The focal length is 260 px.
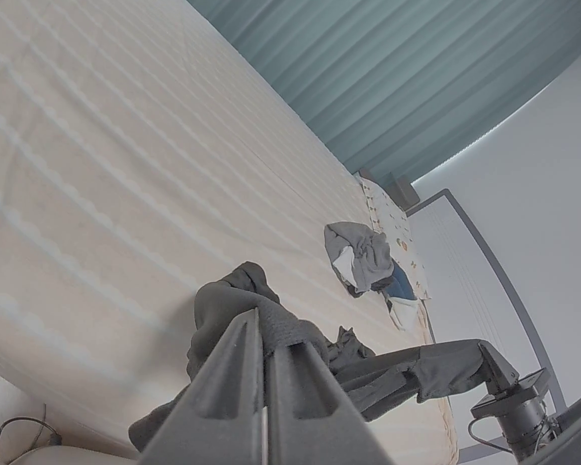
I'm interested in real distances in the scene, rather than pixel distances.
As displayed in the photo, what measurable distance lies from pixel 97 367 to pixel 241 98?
0.869 metres

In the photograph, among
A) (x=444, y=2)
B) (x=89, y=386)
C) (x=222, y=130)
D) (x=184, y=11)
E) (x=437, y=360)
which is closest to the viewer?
(x=89, y=386)

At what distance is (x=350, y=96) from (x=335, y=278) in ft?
4.369

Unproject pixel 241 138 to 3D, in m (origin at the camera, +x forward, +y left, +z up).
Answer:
(0.671, 0.133, 0.255)

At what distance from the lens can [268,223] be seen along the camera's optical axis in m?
0.581

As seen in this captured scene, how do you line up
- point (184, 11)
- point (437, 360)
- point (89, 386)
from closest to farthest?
1. point (89, 386)
2. point (437, 360)
3. point (184, 11)

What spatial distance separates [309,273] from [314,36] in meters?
1.453

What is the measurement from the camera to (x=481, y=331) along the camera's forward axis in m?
1.001

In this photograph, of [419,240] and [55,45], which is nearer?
[55,45]

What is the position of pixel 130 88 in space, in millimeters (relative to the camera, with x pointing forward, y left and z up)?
(403, 315, 276)

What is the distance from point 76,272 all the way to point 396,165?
2023 millimetres

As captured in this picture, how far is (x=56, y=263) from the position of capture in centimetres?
21.3

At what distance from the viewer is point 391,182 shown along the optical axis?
1.975 m

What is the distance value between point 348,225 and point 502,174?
131.6 cm

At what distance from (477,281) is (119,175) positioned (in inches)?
57.55

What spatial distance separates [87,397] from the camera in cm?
19.4

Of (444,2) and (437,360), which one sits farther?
(444,2)

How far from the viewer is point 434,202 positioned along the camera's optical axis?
163.7 centimetres

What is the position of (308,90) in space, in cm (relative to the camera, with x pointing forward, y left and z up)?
(154.2, -13.1, 91.5)

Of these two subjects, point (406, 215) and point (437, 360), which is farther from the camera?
point (406, 215)

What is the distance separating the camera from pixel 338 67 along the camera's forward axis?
142.9cm

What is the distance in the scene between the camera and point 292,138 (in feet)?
3.458

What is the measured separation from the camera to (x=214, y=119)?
0.607 m
